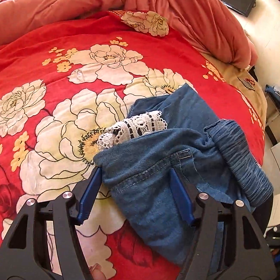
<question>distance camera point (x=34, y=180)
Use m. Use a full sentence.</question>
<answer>The z-distance from the camera to point (x=34, y=180) is 0.101 m.</answer>
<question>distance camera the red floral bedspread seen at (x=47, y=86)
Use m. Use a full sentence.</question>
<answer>The z-distance from the camera to the red floral bedspread seen at (x=47, y=86) is 0.162 m.</answer>
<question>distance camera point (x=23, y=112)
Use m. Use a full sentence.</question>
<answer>The z-distance from the camera to point (x=23, y=112) is 0.132 m.</answer>
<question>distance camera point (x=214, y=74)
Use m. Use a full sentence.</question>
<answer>The z-distance from the camera to point (x=214, y=74) is 0.308 m.</answer>
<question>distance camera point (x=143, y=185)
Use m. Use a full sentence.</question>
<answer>The z-distance from the camera to point (x=143, y=185) is 0.100 m.</answer>
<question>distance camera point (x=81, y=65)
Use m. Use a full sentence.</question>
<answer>The z-distance from the camera to point (x=81, y=65) is 0.199 m.</answer>
